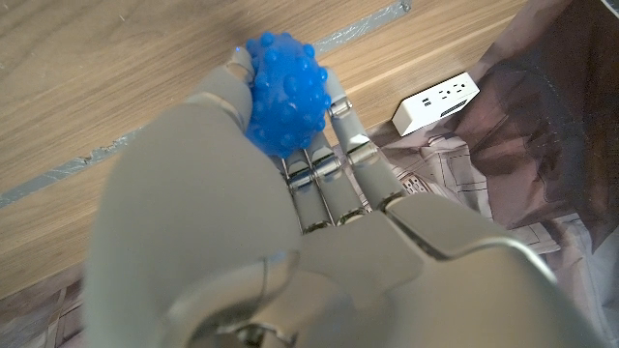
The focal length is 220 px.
1. What's the range from the camera to the point at (103, 148)? Reply in plain English.
It's about 23.7 cm away.
2. What's the range from the camera to the point at (480, 41)? Reply in plain English.
It's about 35.2 cm away.
3. What's the range from the camera to the point at (427, 72)? Reply in plain English.
It's about 37.3 cm away.
4. What's the range from the camera to the point at (406, 104)? Reply in plain English.
It's about 42.2 cm away.
